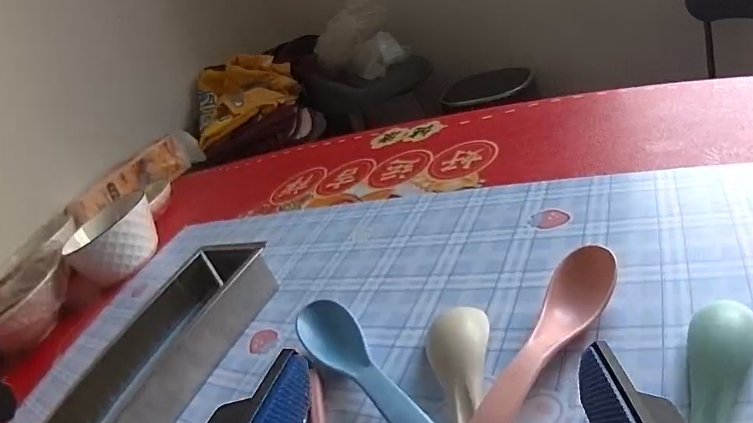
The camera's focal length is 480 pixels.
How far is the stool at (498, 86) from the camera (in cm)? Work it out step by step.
True span ≈ 23.1 cm
Opposite edges: (441, 96), (534, 81)
Apparent span = √((534 - 441)² + (96 - 81)²) = 94 px
Distance from the camera = focal length × true span / apparent span = 480 × 23.1 / 94 = 118.0 cm
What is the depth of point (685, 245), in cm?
26.4
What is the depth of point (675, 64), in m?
1.048
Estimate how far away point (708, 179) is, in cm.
30.9
